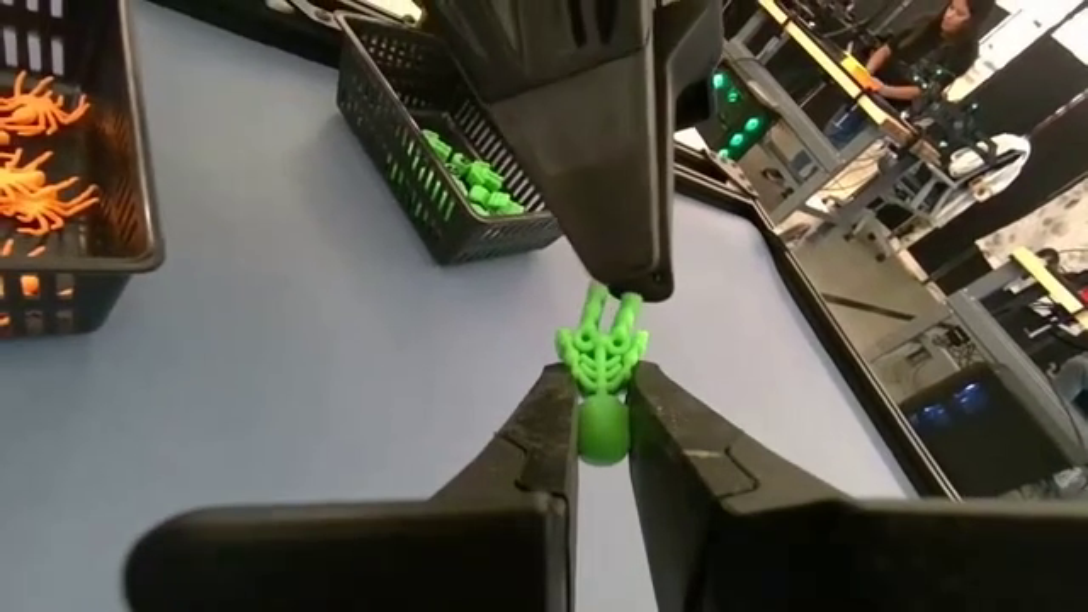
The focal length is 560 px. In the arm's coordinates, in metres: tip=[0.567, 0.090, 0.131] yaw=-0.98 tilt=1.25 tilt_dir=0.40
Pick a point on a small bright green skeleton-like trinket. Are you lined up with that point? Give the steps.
Small bright green skeleton-like trinket: pixel (604, 347)
Where the gripper would land if lowered vertically: (378, 604)
Offset right in the picture ~ -0.002 m
Offset up in the picture ~ 0.005 m
Picture right, in the arm's axes = (cos(yaw), sin(yaw)) = (cos(-0.98), sin(-0.98)) = (0.557, -0.830)
Picture up, in the arm's axes = (-sin(yaw), cos(yaw)) = (0.830, 0.557)
Move = offset right * picture right + offset up * picture up = -0.002 * (0.557, -0.830) + 0.005 * (0.830, 0.557) = (0.003, 0.004) m
New position = tip + move = (0.567, 0.090) + (0.003, 0.004) = (0.570, 0.094) m
Distance to move = sqrt(0.003**2 + 0.004**2) = 0.005 m
Lined up (within 0.02 m)? 0.005 < 0.02, so yes
